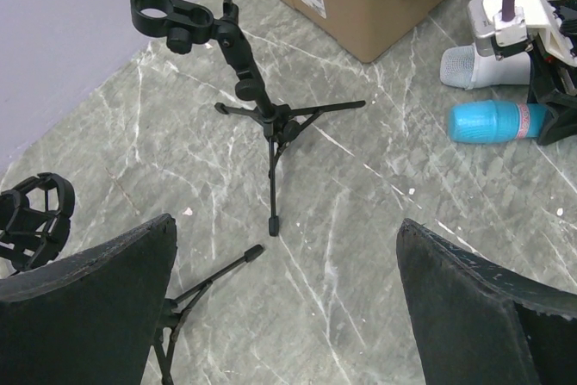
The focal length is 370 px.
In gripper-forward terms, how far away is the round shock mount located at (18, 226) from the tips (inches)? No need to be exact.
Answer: Approximately 2 inches
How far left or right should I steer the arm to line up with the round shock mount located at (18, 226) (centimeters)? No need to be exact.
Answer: 19 centimeters left
